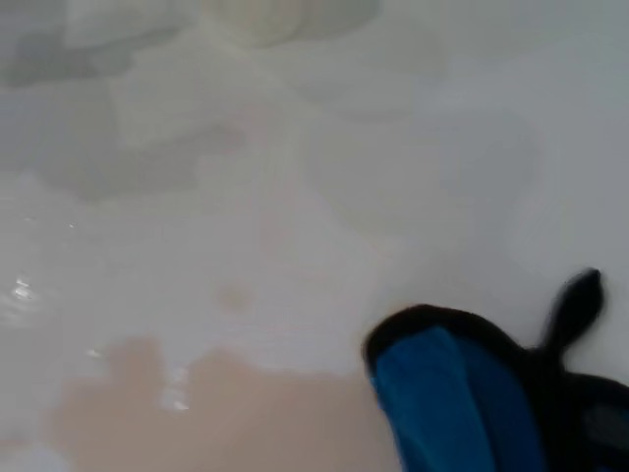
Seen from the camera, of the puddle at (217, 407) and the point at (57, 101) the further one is the point at (57, 101).
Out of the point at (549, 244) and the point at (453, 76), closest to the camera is the point at (549, 244).
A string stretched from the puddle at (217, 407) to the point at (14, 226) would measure 5 inches.
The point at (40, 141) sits 11 inches from the camera.
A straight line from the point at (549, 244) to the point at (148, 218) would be 7 inches long.
